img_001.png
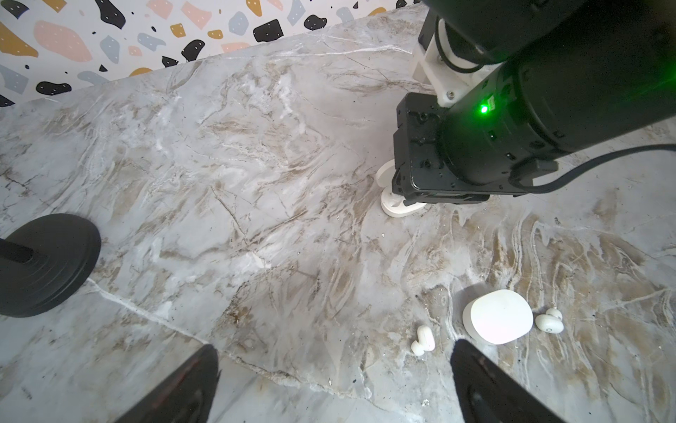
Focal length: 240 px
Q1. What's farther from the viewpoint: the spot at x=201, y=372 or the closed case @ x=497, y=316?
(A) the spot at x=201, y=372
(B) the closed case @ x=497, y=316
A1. B

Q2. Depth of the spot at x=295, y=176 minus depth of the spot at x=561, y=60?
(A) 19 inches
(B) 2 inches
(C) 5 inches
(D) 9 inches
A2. D

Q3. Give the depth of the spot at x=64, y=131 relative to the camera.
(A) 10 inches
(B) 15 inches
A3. B

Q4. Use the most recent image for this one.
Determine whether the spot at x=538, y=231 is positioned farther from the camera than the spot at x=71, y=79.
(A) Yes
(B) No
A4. B

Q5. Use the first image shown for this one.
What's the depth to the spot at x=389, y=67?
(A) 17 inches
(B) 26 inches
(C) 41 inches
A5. A

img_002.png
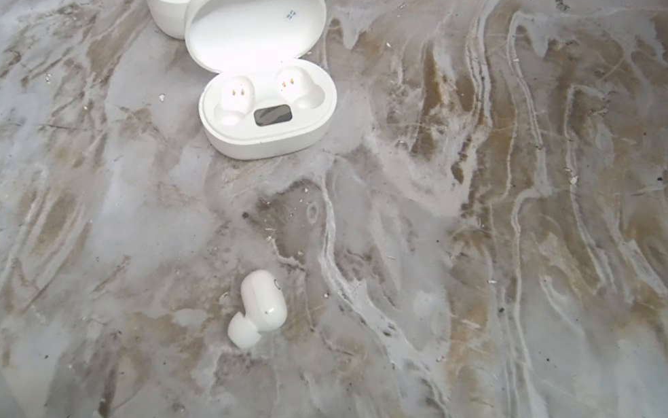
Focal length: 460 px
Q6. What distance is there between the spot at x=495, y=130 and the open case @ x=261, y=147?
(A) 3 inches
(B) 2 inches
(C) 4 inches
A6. C

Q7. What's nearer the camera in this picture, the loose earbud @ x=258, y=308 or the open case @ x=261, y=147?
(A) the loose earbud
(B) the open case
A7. A

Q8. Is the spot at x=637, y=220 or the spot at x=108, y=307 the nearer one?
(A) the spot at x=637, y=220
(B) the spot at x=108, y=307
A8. B

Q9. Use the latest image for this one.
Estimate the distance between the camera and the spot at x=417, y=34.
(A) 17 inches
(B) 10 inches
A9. B

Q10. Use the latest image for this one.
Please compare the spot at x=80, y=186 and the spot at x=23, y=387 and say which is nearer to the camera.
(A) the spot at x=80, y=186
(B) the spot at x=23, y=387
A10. B

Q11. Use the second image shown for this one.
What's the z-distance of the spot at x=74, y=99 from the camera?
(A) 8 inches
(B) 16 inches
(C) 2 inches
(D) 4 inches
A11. A

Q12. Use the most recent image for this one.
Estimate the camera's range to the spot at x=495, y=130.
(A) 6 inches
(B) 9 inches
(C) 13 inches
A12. B

